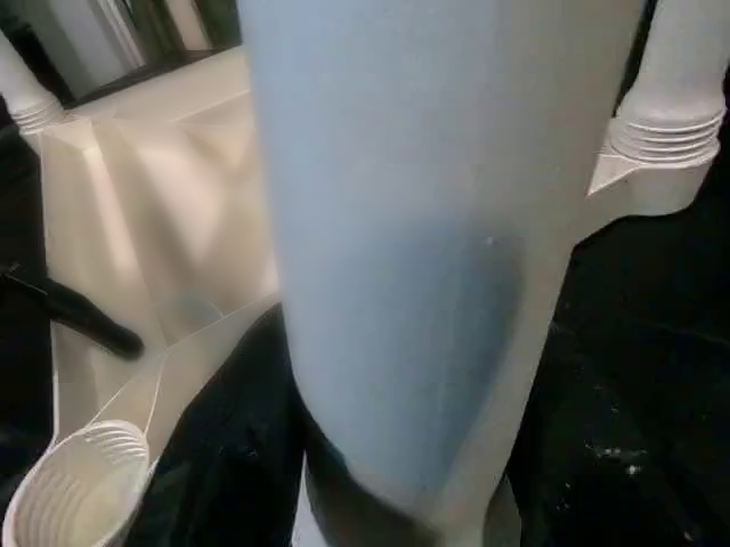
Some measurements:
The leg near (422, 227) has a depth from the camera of 47 mm.
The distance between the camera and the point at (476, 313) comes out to 53 mm.
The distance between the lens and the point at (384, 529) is 76 mm.
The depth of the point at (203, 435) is 62 mm.
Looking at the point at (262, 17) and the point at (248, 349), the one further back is the point at (248, 349).
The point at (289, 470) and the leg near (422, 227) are 45 mm apart.
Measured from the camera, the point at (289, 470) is 69 mm away.
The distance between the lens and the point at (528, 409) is 71 mm.
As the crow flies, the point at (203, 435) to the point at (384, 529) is 36 mm.
